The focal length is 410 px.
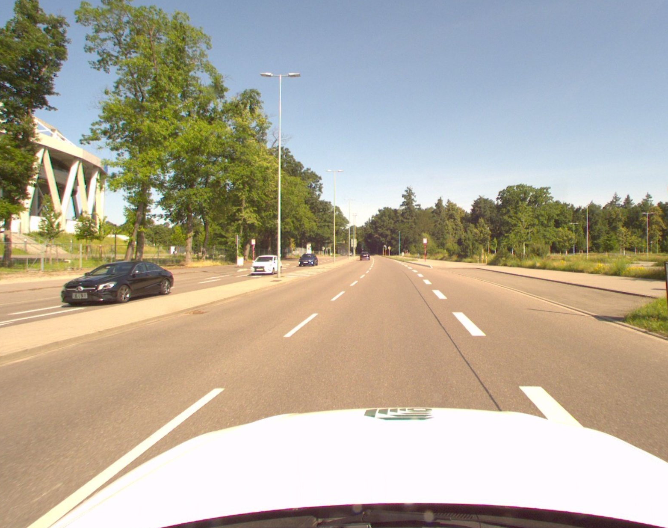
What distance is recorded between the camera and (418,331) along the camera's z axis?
7688 mm

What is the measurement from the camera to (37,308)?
571 inches

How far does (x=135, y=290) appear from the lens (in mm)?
15967

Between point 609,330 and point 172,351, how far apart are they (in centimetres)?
759

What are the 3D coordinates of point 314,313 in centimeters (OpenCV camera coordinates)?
(-40, 121, 1046)

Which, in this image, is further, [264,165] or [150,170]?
[264,165]

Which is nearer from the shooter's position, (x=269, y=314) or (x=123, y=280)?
(x=269, y=314)

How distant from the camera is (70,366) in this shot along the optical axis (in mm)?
6364

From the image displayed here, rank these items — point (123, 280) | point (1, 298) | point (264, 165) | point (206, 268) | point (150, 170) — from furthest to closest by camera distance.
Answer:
point (264, 165)
point (206, 268)
point (150, 170)
point (1, 298)
point (123, 280)

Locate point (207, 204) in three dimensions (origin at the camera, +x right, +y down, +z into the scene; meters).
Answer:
(-12.52, -6.06, 44.57)

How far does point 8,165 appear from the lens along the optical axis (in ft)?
101

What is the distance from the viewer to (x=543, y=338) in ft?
22.0

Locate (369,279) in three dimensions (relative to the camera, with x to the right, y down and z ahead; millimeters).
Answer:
(2106, 812, 22889)

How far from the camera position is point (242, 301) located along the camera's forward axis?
14.0 m

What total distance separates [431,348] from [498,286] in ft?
38.3

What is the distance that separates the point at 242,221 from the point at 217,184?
10555mm

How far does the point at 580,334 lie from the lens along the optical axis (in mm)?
6873

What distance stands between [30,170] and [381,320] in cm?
3622

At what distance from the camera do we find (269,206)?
214 ft

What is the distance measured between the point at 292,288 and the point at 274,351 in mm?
12053

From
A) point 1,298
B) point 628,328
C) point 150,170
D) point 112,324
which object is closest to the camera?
point 628,328

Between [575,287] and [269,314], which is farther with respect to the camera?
[575,287]

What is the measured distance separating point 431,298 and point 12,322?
10.7 meters
